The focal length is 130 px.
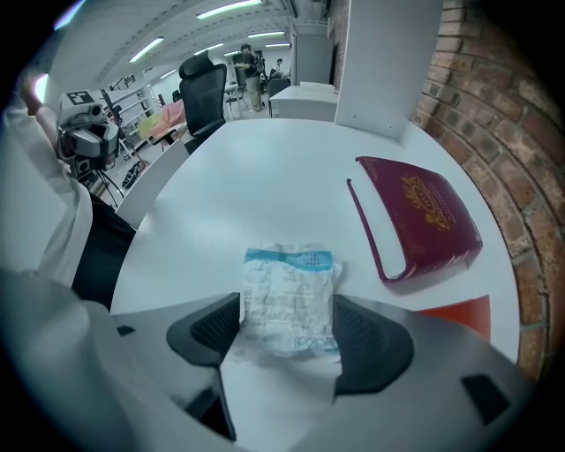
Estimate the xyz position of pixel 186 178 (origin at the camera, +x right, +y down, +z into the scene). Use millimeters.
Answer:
(-191, -98, 216)

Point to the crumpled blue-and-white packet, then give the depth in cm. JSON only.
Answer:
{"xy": [290, 283], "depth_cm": 10.2}

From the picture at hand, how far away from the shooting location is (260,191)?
18.9 cm

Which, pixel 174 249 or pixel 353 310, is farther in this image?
pixel 174 249

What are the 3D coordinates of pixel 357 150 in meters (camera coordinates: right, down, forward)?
(0.163, -0.178, 0.254)

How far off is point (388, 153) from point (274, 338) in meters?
0.424

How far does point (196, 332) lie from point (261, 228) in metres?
0.124

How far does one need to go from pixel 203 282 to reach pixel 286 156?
24.2 cm

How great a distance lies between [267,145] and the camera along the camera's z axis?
0.261 meters

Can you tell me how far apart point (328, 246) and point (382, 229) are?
62 mm

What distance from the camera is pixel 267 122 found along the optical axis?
342 mm

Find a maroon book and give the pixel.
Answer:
[419,216]

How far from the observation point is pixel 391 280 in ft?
0.348

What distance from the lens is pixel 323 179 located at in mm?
200

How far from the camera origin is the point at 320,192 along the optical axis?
186 millimetres

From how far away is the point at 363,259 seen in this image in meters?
0.135

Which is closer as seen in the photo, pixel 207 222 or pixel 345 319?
pixel 345 319

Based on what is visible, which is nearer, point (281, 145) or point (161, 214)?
point (161, 214)

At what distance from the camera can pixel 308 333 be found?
79 mm
